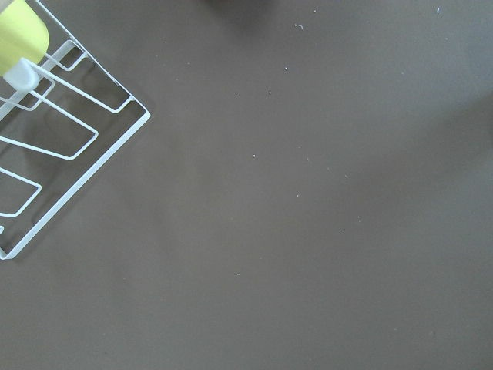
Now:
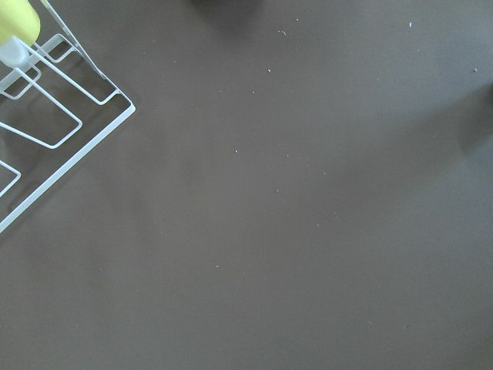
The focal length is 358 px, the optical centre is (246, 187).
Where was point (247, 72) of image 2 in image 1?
[263, 71]
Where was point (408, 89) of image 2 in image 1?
[436, 81]
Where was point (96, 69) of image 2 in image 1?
[109, 76]
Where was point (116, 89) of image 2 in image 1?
[130, 95]
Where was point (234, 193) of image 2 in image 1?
[253, 199]
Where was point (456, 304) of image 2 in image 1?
[485, 308]
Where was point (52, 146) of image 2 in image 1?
[70, 158]
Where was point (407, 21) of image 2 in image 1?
[434, 7]
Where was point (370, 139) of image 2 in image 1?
[395, 138]
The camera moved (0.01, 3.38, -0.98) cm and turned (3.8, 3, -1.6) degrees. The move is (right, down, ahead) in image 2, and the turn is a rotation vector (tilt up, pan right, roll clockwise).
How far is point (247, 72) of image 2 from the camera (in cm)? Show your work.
In image 1: (263, 71)
Lens distortion: small
Without the rotation = (263, 71) rotated by (-3.8, -3, 1.6) degrees = (247, 97)
Parallax in y = 97 - 72 = 25 px
Pixels from centre = 97 - 187 = -90 px
Depth = (focal length × move down - pixels from centre × move ahead) / parallax = (358 × 3.38 - (-90) × (-0.98)) / 25 = (1210.04 - 88.2) / 25 = 1121.84 / 25 = 44.9 cm
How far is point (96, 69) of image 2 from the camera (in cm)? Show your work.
In image 1: (109, 76)
Lens distortion: small
Without the rotation = (109, 76) rotated by (-3.8, -3, 1.6) degrees = (93, 95)
Parallax in y = 95 - 69 = 26 px
Pixels from centre = 95 - 187 = -92 px
Depth = (focal length × move down - pixels from centre × move ahead) / parallax = (358 × 3.38 - (-92) × (-0.98)) / 26 = (1210.04 - 90.16) / 26 = 1119.88 / 26 = 43.1 cm
